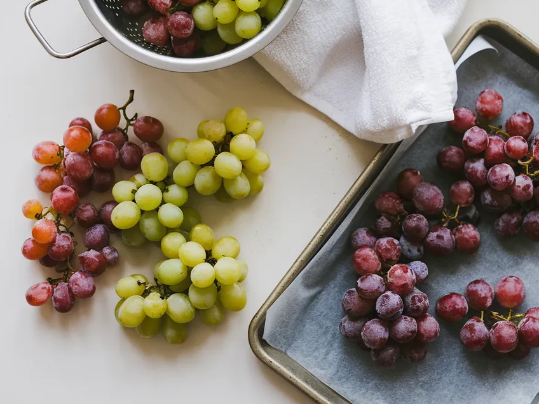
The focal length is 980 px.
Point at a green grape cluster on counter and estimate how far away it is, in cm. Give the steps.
Position in the image: (184, 284)
Edges: (121, 325), (239, 249)
Apparent size = √((239 − 121)² + (325 − 249)²) = 140 px
Real size ≈ 11.4 cm
Depth = focal length × real size ÷ apparent size = 980 × 11.4 ÷ 140 = 79.8 cm
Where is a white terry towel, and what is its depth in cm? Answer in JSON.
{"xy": [378, 7], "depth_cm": 79.8}
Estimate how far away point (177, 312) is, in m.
0.792
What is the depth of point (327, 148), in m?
0.836
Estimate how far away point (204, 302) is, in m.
0.789
